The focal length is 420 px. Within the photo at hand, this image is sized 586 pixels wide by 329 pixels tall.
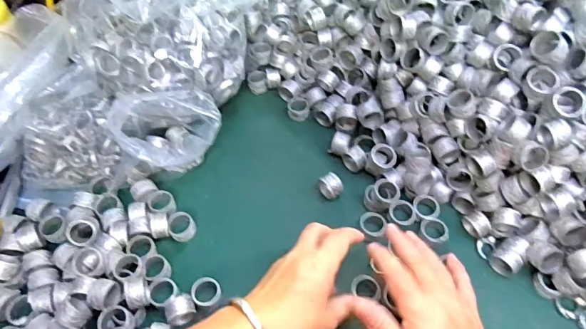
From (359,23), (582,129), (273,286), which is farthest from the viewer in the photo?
(359,23)

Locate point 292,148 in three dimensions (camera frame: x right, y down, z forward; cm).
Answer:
(0.0, -2.0, 52.7)

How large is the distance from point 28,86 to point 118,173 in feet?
0.41

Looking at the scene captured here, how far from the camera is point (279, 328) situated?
306mm

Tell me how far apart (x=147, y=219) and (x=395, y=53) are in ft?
1.09

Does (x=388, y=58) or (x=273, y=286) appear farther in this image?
(x=388, y=58)

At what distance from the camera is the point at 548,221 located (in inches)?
16.42

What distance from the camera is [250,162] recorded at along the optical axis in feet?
1.69

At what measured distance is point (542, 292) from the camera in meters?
0.41

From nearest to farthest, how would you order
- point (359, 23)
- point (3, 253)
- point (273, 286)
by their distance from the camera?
1. point (273, 286)
2. point (3, 253)
3. point (359, 23)

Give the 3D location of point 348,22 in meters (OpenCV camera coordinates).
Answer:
(0.069, -0.178, 0.521)

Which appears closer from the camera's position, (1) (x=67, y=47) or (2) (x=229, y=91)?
(1) (x=67, y=47)

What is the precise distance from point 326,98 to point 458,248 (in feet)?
0.79

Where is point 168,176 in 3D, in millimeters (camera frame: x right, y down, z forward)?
(-148, 14, 497)

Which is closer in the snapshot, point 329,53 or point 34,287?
point 34,287

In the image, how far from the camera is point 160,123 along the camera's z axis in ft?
1.65

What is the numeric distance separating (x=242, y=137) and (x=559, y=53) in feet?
1.16

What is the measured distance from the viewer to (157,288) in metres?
0.42

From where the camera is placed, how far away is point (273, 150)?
1.728ft

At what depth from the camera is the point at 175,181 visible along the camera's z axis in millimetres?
496

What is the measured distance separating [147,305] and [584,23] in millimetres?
502

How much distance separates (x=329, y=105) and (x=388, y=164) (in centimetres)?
11.7

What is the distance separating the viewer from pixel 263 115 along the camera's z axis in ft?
1.83
